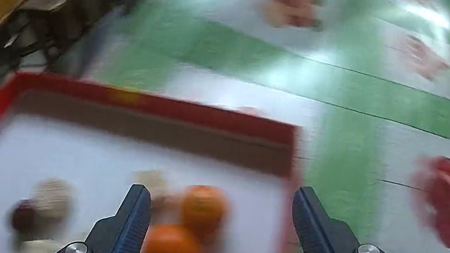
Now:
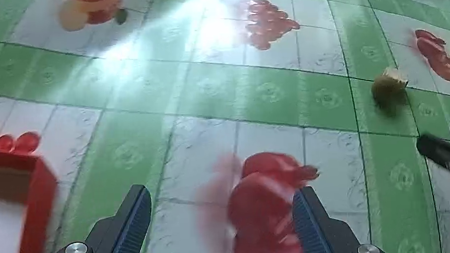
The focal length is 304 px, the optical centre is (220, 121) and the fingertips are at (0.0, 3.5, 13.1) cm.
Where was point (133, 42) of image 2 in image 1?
[333, 51]
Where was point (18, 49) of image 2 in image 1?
[218, 29]
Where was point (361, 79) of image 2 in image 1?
out of view
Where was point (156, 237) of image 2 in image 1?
[383, 208]
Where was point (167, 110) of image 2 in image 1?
[373, 113]
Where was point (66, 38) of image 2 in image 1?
[271, 32]
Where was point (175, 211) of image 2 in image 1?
[394, 190]
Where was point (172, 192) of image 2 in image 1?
[390, 175]
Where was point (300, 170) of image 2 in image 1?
out of view
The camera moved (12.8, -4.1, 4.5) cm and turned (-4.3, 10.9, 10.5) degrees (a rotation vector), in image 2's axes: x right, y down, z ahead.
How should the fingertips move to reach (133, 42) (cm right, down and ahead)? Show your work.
Same point in image 1: (333, 51)
Lens distortion: too large to triangulate
Depth ≈ 28.0 cm
Right of the camera ≈ -8.5 cm
Down from the camera ≈ -7.7 cm
From the fingertips = (right, down, depth) - fingertips = (-8.5, -7.7, 28.0) - (0.0, 3.5, 13.1) = (-8.5, -11.2, 14.9) cm
Would the fingertips close on that exact spot? no
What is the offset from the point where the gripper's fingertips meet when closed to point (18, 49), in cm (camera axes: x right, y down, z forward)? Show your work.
Same point in image 1: (218, 29)
Lens distortion: too large to triangulate
Depth ≈ 25.5 cm
Right of the camera ≈ -20.7 cm
Down from the camera ≈ -7.3 cm
From the fingertips = (right, down, depth) - fingertips = (-20.7, -7.3, 25.5) - (0.0, 3.5, 13.1) = (-20.7, -10.8, 12.4) cm
Would the fingertips close on that exact spot? no
